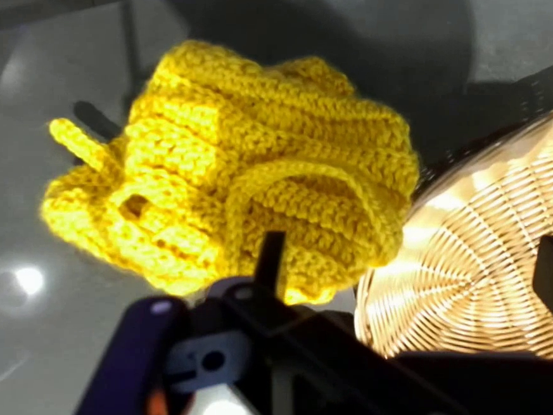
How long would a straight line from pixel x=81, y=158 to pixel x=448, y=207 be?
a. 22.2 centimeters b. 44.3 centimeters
a.
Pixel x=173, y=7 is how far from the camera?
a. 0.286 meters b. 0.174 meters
a.
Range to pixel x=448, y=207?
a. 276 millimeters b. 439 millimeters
a.
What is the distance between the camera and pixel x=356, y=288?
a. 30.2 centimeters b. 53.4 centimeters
a.
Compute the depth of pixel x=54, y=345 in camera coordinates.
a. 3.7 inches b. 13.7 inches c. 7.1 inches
b.
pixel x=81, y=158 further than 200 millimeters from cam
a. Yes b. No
a.
